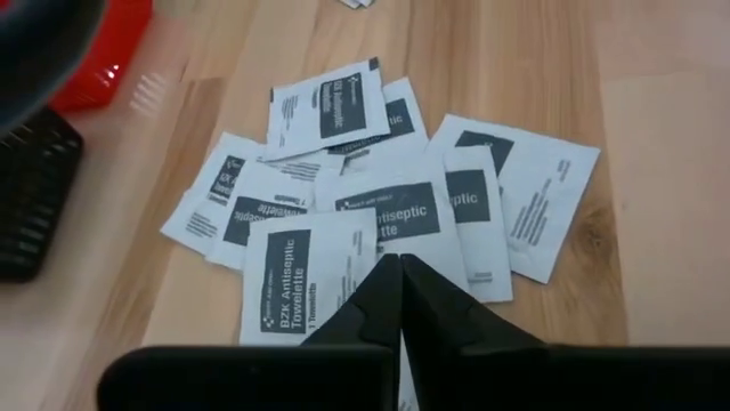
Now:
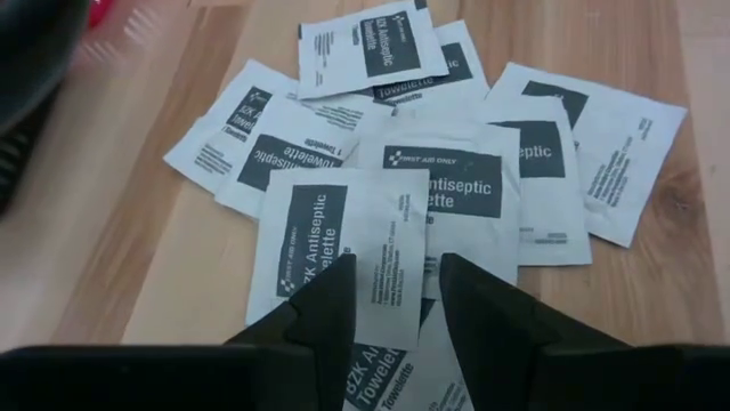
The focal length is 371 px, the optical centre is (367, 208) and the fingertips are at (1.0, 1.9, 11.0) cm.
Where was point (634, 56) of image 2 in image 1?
[557, 101]
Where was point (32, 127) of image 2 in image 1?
[58, 197]
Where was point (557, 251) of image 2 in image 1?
[483, 290]
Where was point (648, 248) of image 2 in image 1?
[566, 283]
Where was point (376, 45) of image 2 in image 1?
[331, 107]
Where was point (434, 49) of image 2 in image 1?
[379, 108]
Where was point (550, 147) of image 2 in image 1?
[476, 194]
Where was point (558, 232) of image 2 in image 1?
[484, 271]
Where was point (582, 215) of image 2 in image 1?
[505, 254]
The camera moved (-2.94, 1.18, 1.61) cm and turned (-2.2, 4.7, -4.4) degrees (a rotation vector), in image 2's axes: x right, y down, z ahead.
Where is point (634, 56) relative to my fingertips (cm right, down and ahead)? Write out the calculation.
Same point in image 1: (557, 101)
Lens distortion: small
Corrected for the turn = (557, 101) rotated by (2.2, -4.7, 4.4) degrees = (530, 103)
Parallax in x = 530 − 634 = -104 px
Pixels from centre = 530 − 367 = 163 px
Depth = (focal length × move right − pixels from centre × move ahead) / parallax = (371 × (-2.94) − 163 × 1.61) / (-104) = (-1090.74 − 262.43) / (-104) = -1353.17 / (-104) = 13.0 cm
Right of the camera ≈ 9.5 cm
Down from the camera ≈ -5.4 cm
From the fingertips = (right, down, depth) − fingertips = (9.5, -5.4, 13.0) − (1.0, 1.9, 11.0) = (8.5, -7.3, 2.0) cm
If I closed now, would that point be between the fingertips? no
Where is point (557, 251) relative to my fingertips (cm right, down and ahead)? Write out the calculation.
Same point in image 1: (483, 290)
Lens distortion: small
Corrected for the turn = (483, 290) rotated by (2.2, -4.7, 4.4) degrees = (444, 281)
Parallax in x = 444 − 557 = -113 px
Pixels from centre = 444 − 367 = 77 px
Depth = (focal length × move right − pixels from centre × move ahead) / parallax = (371 × (-2.94) − 77 × 1.61) / (-113) = (-1090.74 − 123.97) / (-113) = -1214.71 / (-113) = 10.7 cm
Right of the camera = (x − centre x) × depth / focal length = (557 − 367) × 10.7 / 371 = 5.5 cm
Down from the camera = (y − centre y) × depth / focal length = (251 − 208) × 10.7 / 371 = 1.2 cm
From the fingertips = (right, down, depth) − fingertips = (5.5, 1.2, 10.7) − (1.0, 1.9, 11.0) = (4.5, -0.7, -0.3) cm
If I closed now, would that point be between the fingertips? maybe
